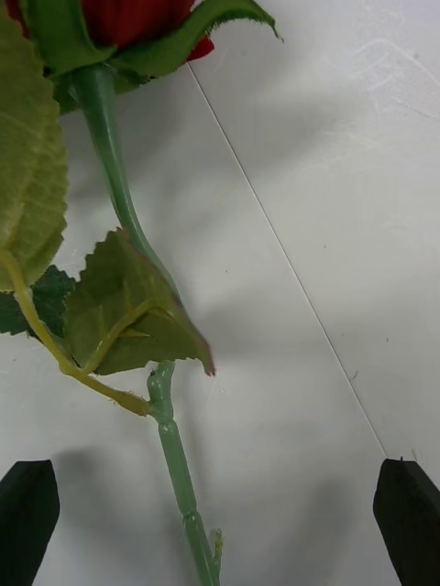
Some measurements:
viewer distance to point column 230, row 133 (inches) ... 4.5
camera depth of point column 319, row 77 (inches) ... 4.6
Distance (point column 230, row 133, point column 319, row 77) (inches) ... 1.4
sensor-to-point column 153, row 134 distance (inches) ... 4.5
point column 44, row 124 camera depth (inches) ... 2.5
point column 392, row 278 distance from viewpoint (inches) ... 4.7
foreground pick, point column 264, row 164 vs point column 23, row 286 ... point column 23, row 286
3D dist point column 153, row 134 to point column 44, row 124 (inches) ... 2.2
